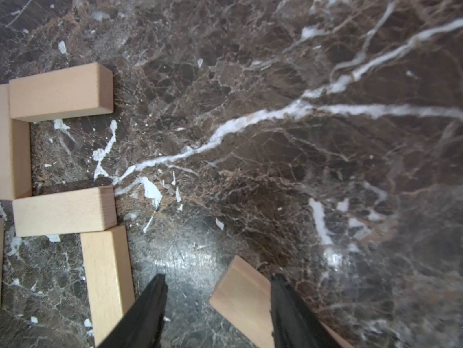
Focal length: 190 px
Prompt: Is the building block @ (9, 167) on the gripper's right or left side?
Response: Left

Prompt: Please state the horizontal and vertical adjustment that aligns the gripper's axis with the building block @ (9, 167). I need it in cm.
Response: Left: 17.2 centimetres, up: 2.1 centimetres

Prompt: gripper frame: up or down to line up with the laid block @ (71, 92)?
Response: Up

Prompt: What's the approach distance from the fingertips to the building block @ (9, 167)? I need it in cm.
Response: 8.1 centimetres

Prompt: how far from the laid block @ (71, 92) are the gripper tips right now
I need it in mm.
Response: 155 millimetres

